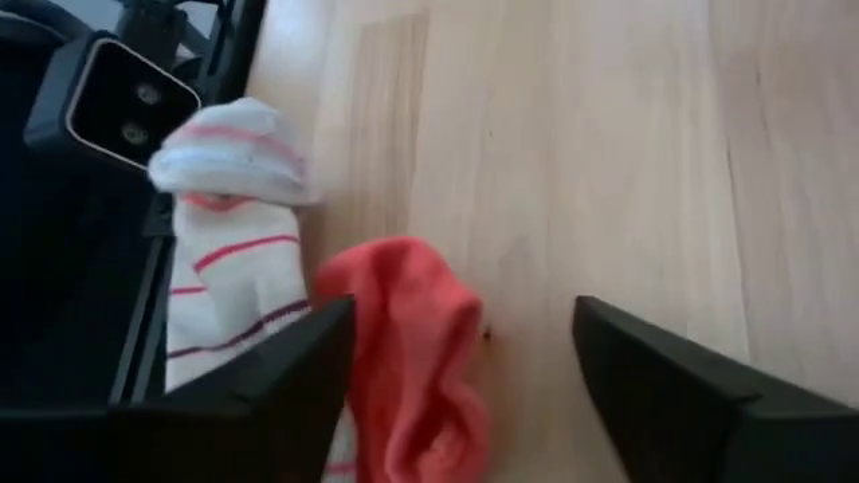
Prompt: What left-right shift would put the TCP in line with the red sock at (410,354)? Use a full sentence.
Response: With respect to the gripper tips, the lateral displacement of the red sock at (410,354) is 1.5 cm left.

